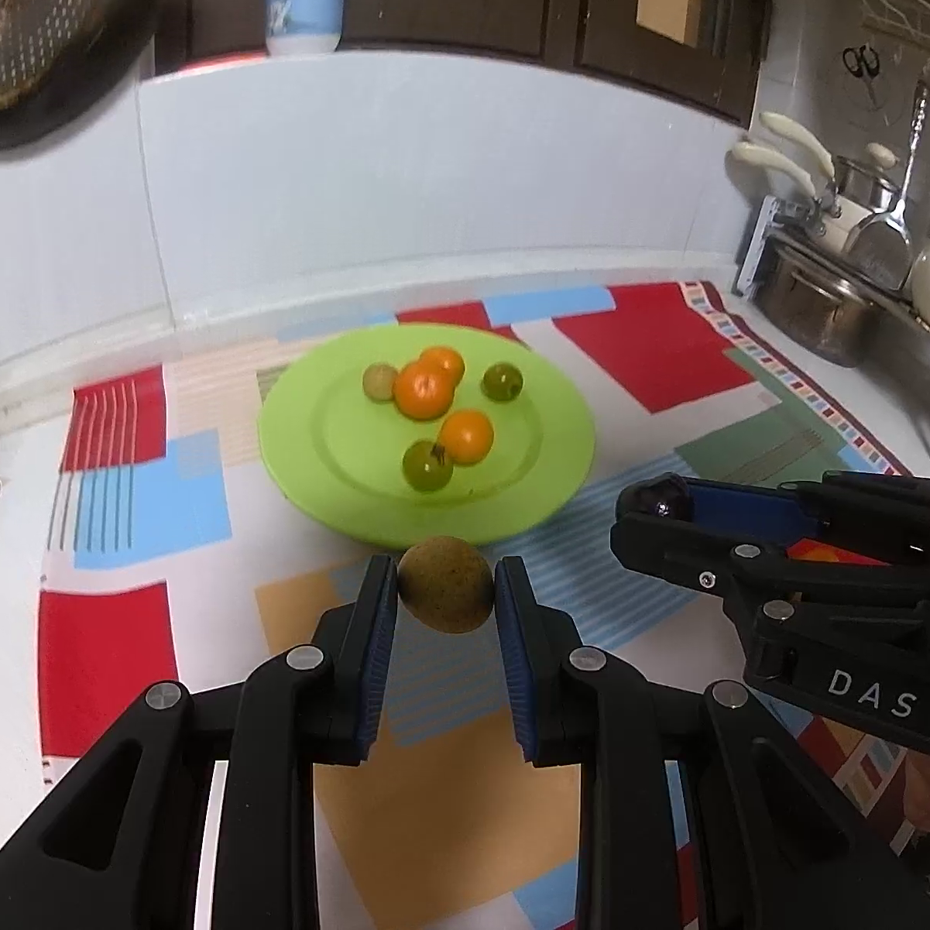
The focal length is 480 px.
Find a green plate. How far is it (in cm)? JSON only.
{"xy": [552, 420], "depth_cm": 31.6}
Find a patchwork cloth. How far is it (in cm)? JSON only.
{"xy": [126, 482], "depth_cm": 26.5}
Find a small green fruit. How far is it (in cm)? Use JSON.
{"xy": [428, 466], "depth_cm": 26.0}
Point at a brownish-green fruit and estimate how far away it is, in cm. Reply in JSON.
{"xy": [447, 584], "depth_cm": 11.5}
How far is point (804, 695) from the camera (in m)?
0.062
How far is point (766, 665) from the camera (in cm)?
7.1
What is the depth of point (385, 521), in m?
0.245
